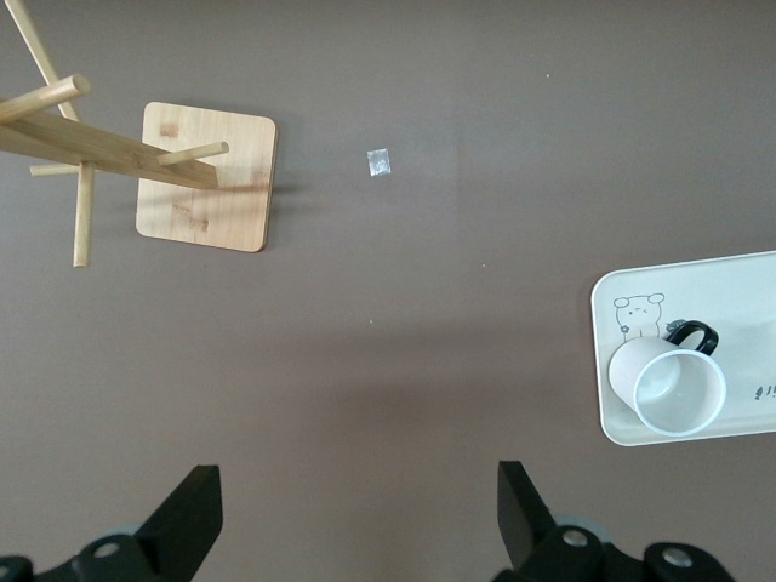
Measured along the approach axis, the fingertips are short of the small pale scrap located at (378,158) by 408 millimetres.
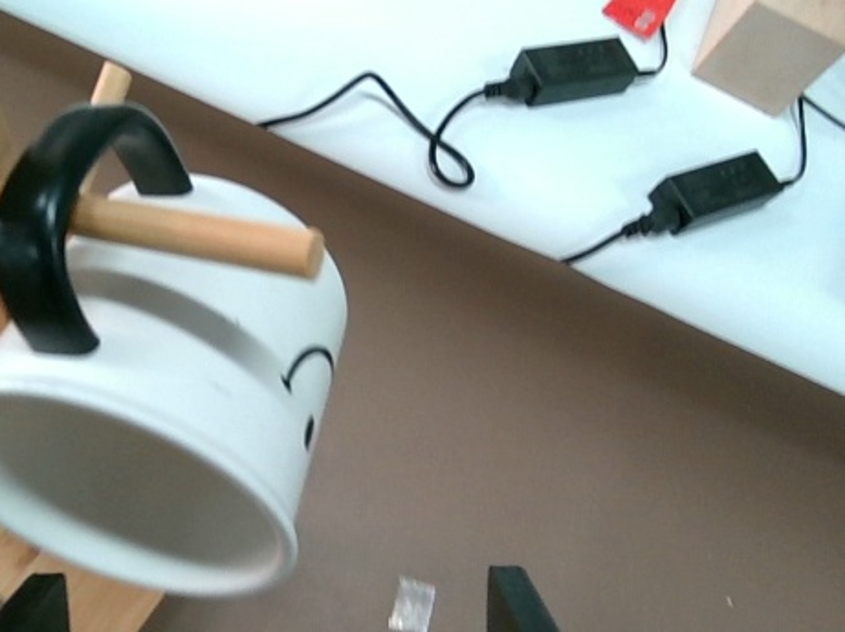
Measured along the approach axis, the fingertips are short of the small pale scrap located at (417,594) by 253 millimetres.
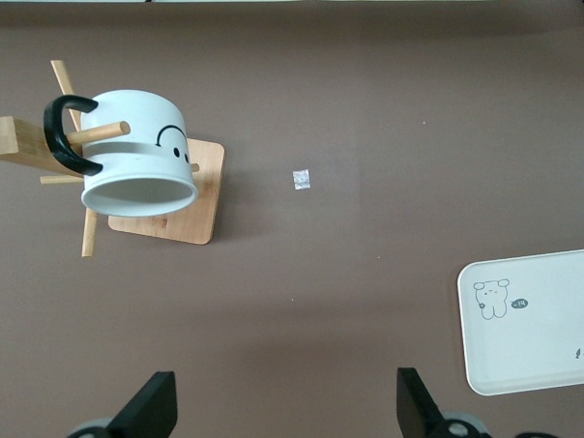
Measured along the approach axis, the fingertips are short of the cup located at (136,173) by 141 millimetres.
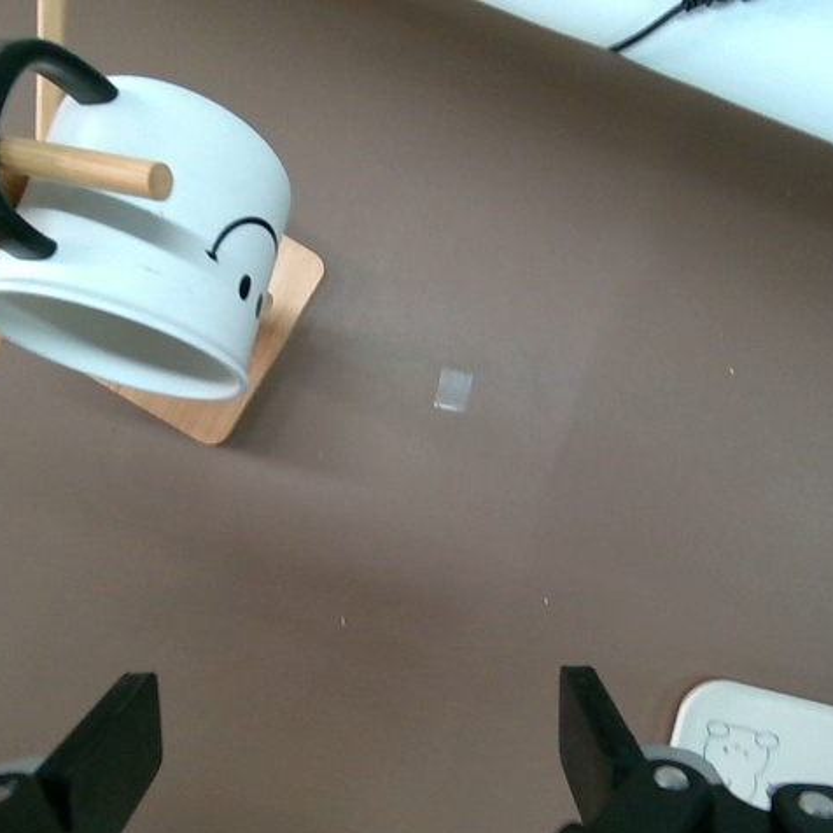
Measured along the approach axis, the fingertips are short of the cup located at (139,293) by 49 millimetres.
